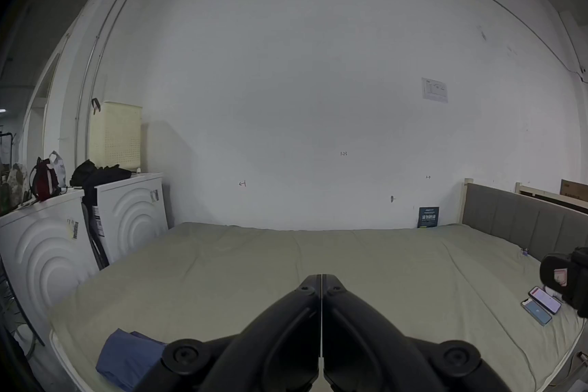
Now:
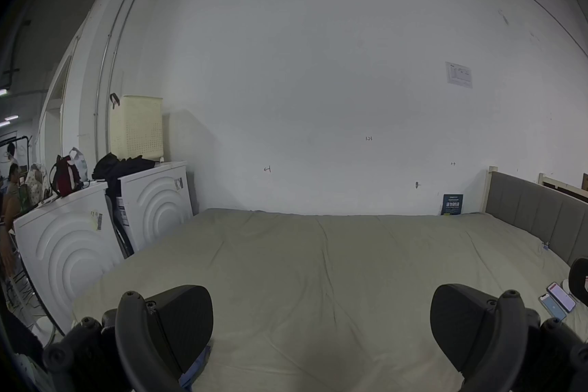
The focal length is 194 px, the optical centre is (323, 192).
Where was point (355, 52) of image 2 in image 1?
[333, 68]
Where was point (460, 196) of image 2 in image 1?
[436, 209]
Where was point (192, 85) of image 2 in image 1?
[172, 96]
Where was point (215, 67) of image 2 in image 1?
[196, 78]
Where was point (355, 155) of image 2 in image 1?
[330, 170]
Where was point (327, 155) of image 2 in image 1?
[302, 170]
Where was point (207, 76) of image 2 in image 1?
[187, 87]
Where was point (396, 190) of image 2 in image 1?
[371, 204]
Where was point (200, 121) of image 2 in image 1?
[178, 132]
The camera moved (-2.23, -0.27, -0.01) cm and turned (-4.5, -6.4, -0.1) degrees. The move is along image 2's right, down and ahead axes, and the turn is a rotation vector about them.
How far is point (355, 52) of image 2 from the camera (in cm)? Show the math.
Same point in image 1: (333, 68)
Lens distortion: too large to triangulate
Estimated depth ~ 100.5 cm
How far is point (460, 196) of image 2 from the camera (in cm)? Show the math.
Same point in image 1: (436, 209)
Lens distortion: too large to triangulate
Estimated depth ~ 117.3 cm
